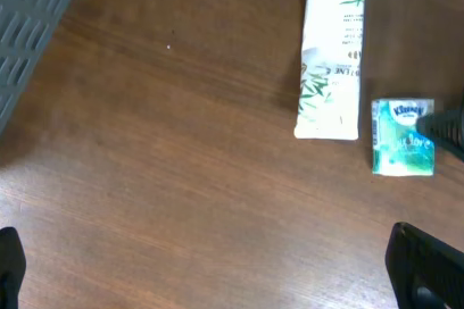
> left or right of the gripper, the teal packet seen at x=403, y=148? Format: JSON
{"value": "right"}
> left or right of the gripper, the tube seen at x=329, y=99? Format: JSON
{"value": "right"}
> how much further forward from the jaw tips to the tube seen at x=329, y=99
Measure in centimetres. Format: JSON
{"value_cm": 24.3}
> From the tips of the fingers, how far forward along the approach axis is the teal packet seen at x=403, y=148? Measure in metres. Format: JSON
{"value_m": 0.241}
